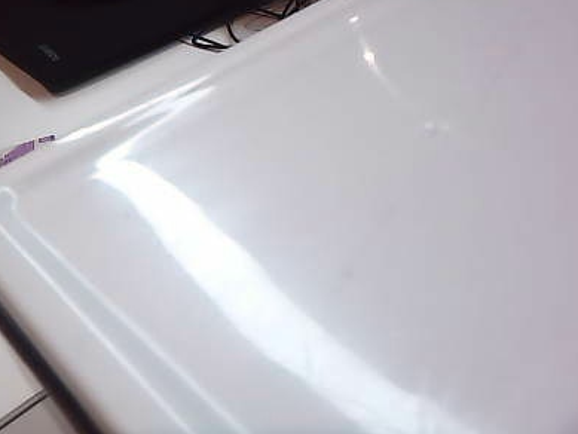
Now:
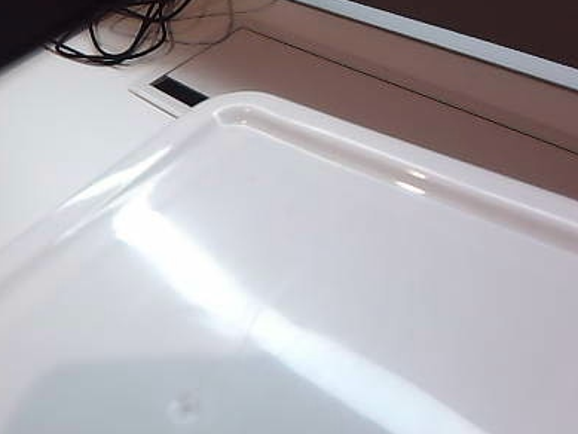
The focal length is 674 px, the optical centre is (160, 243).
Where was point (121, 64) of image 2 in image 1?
hidden
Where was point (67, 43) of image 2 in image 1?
[204, 36]
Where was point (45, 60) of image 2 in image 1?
[182, 51]
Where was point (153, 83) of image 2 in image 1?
hidden
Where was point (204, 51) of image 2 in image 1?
hidden
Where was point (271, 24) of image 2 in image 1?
hidden
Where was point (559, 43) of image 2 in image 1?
out of view
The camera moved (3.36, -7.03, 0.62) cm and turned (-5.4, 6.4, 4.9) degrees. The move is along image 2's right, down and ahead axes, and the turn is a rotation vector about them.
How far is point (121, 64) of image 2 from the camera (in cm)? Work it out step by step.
In image 1: hidden, so can't triangulate
Depth by eye: about 53.6 cm
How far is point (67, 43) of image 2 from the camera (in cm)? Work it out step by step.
In image 1: (204, 36)
Lens distortion: small
Corrected for the turn = (204, 36) rotated by (5.4, -6.4, -4.9) degrees = (108, -36)
Shift in y = -36 - 43 = -79 px
Pixels from centre = -36 - 243 = -279 px
Depth = (focal length * move down - pixels from centre * move ahead) / shift = (674 * (-7.03) - (-279) * 0.62) / (-79) = (-4738.22 - (-172.98)) / (-79) = -4565.24 / (-79) = 57.8 cm
